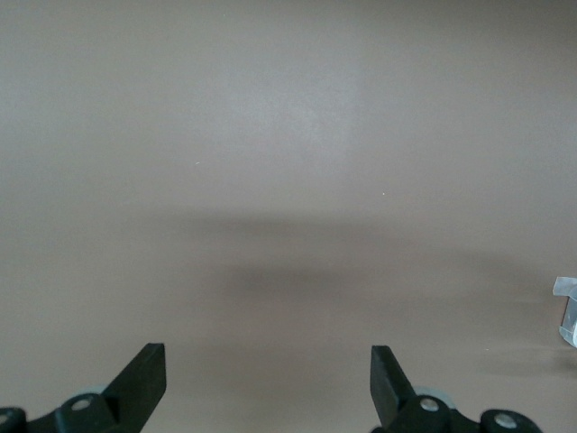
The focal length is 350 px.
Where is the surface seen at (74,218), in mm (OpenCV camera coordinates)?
(-323, -2, 516)

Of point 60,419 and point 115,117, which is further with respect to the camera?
point 115,117

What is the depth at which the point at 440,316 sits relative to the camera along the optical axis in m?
0.550

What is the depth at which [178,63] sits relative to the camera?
478 millimetres

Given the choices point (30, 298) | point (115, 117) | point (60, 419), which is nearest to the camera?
point (60, 419)

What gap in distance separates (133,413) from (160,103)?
0.451 metres

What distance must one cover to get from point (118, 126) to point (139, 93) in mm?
56

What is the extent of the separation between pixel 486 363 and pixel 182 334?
49.4 cm

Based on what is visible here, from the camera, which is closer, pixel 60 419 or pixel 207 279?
pixel 60 419

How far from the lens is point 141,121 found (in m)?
0.491

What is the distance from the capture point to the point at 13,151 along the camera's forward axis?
497 millimetres

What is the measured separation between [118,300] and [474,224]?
0.558 m

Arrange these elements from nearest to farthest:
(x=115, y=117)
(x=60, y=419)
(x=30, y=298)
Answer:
1. (x=60, y=419)
2. (x=115, y=117)
3. (x=30, y=298)

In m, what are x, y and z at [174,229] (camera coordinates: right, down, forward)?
(-0.174, 0.014, 0.520)

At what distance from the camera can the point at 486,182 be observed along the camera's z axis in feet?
1.683

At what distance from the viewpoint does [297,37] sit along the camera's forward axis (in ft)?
1.554

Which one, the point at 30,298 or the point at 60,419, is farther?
the point at 30,298

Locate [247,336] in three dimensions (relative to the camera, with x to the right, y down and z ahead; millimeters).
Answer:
(-69, 183, 553)

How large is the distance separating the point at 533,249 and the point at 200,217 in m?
0.509

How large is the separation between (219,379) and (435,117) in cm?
52.3

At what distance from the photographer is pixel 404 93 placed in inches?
19.24

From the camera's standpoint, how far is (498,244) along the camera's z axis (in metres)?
0.530

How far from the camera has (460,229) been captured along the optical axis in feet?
1.724
